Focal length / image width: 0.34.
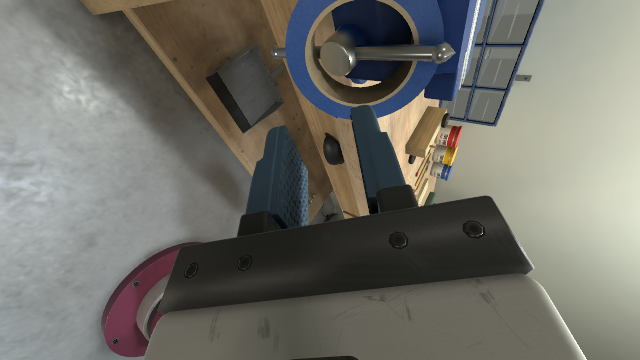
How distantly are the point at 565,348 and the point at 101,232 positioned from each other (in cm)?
120.4

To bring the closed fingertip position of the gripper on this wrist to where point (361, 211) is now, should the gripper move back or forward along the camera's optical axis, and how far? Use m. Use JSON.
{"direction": "forward", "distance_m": 0.468}

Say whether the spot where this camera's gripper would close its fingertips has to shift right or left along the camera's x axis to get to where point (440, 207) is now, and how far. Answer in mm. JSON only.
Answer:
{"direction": "right", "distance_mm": 29}

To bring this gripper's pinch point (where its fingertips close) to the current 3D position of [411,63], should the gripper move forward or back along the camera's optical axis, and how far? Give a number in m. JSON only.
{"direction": "forward", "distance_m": 0.045}

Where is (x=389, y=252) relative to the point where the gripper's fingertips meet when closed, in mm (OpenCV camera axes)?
(14, 38, -70)

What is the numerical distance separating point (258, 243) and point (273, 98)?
3.400 feet

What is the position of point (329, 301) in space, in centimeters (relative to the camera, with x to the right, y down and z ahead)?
(0.2, 2.9, 5.6)

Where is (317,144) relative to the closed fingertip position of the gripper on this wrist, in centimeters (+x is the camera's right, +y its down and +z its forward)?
(-1.0, -6.7, 44.9)

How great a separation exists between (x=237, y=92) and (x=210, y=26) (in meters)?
0.210

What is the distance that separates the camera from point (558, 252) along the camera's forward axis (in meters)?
1.207

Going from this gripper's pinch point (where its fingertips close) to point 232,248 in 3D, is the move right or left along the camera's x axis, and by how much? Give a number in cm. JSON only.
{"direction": "left", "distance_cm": 3.0}

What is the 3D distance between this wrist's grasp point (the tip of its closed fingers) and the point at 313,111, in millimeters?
379

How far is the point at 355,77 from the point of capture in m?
0.229

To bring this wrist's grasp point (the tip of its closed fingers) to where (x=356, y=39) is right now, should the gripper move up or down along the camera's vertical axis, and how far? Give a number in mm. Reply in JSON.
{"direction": "up", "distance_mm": 88}

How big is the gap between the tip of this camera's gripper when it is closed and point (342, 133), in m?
0.276

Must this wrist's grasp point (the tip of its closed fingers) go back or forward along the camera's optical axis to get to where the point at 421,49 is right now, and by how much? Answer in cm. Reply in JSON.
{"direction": "forward", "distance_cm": 2.5}

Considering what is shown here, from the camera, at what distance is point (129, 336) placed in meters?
1.036

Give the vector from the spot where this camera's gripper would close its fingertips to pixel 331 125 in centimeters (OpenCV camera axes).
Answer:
(2.0, -9.3, 36.1)

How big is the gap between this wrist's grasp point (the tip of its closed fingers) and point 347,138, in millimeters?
278

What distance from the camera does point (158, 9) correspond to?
0.625m
